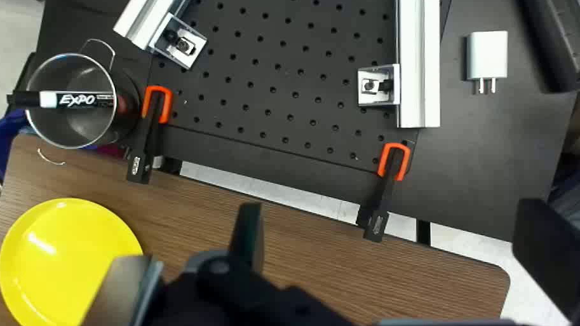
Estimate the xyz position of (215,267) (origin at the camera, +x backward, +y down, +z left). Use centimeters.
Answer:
(-11.4, 2.5, 1.8)

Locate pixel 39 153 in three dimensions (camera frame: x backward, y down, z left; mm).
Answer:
(-582, -12, 303)

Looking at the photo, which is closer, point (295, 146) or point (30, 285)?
point (295, 146)

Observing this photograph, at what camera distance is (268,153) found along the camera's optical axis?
0.53 metres

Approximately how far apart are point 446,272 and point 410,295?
50mm

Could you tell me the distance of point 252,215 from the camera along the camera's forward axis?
146 mm

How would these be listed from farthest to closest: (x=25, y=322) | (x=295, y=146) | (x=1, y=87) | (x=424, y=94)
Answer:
(x=1, y=87) → (x=25, y=322) → (x=295, y=146) → (x=424, y=94)

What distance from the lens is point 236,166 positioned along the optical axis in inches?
21.07

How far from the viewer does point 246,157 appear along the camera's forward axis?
0.53m

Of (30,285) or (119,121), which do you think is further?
(30,285)

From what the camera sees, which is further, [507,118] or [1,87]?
[1,87]

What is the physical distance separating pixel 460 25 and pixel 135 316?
493mm

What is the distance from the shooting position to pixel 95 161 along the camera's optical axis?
0.57 metres

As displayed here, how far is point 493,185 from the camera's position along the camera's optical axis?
0.51 metres

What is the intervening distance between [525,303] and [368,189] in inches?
34.96

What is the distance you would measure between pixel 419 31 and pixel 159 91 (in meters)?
0.29

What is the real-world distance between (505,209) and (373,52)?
227 millimetres

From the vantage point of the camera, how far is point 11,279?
58.2 cm

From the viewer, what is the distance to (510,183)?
505mm

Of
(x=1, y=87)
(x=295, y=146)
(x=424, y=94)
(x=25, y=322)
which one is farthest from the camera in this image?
(x=1, y=87)

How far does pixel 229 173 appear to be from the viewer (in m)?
0.62

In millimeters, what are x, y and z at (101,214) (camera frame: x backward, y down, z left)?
(-573, 62, 226)

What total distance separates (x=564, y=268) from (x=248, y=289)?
9.0 cm
